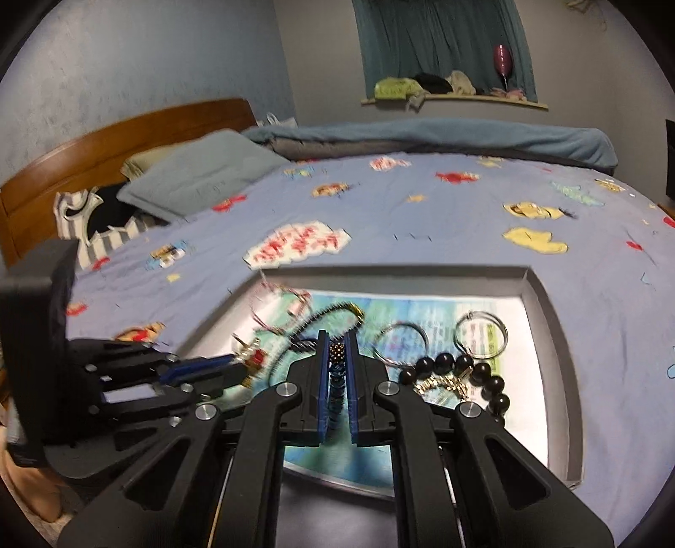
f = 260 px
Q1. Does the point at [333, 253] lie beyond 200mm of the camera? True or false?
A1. true

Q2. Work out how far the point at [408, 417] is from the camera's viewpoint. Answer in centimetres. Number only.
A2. 6.3

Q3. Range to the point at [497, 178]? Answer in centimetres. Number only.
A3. 55.4

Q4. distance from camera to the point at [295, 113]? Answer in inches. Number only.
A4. 81.3

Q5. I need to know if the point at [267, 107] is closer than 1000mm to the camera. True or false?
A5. false

